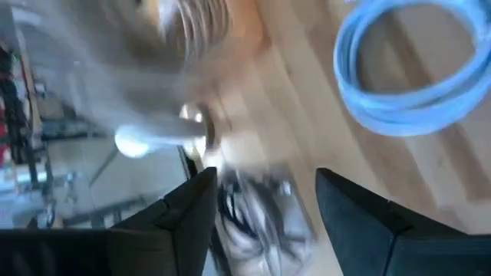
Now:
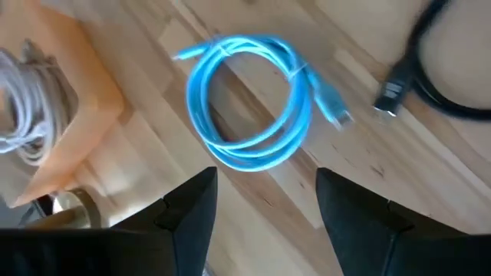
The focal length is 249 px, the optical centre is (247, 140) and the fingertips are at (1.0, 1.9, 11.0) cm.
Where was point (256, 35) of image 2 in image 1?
out of view
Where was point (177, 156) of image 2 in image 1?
[303, 96]
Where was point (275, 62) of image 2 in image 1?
[466, 18]
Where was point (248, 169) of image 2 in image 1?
[383, 130]
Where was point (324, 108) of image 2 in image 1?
out of view
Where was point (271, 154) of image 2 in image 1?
[416, 121]
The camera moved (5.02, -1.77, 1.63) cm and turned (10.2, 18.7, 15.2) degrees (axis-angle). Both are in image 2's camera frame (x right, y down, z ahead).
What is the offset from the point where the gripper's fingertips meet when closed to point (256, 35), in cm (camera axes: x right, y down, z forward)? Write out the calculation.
In image 1: out of view, so can't triangulate
Estimated depth ≈ 23.0 cm
Right of the camera = (x - centre x) · depth / focal length = (256 - 247) · 23.0 / 249 = 0.8 cm
Down from the camera = (y - centre y) · depth / focal length = (35 - 140) · 23.0 / 249 = -9.7 cm
Offset = (right, down, depth) - fingertips = (0.8, -9.7, 23.0) - (1.0, 1.9, 11.0) = (-0.2, -11.6, 12.0) cm
Would closing now pinch that exact spot? no
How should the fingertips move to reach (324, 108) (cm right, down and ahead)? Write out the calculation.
In image 1: out of view, so can't triangulate
Estimated depth ≈ 21.2 cm
Right of the camera = (x - centre x) · depth / focal length = (324 - 247) · 21.2 / 249 = 6.6 cm
Down from the camera = (y - centre y) · depth / focal length = (108 - 140) · 21.2 / 249 = -2.7 cm
Offset = (right, down, depth) - fingertips = (6.6, -2.7, 21.2) - (1.0, 1.9, 11.0) = (5.6, -4.6, 10.2) cm
Would closing now pinch that exact spot? no
